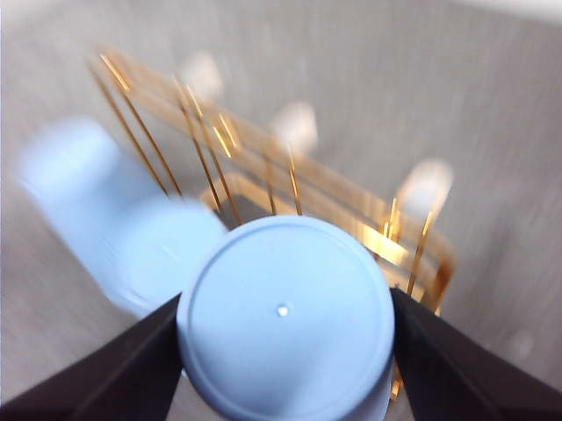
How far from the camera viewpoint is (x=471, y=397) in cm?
7.4

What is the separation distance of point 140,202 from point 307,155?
199 millimetres

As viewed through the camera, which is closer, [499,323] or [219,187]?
[499,323]

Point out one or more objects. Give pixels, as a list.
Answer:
- holder [263, 175]

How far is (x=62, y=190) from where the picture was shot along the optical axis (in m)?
0.219

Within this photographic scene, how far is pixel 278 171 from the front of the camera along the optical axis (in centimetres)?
40.1

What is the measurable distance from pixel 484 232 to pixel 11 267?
0.430 meters

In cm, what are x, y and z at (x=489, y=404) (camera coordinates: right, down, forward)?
(3.4, 3.4, 6.8)

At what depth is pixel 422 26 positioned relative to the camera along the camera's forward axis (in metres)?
0.492

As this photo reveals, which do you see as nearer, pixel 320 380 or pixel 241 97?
pixel 320 380

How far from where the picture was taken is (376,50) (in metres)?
0.480

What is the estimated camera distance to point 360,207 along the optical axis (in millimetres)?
359

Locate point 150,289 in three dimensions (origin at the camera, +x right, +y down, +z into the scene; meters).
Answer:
(-0.063, 0.037, 0.181)

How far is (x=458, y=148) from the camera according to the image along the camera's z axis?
38.1 centimetres

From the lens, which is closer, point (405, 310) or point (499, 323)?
point (405, 310)

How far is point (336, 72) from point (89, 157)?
1.064 feet

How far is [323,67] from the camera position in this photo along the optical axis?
478 mm

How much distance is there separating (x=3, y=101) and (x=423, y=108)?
545 millimetres
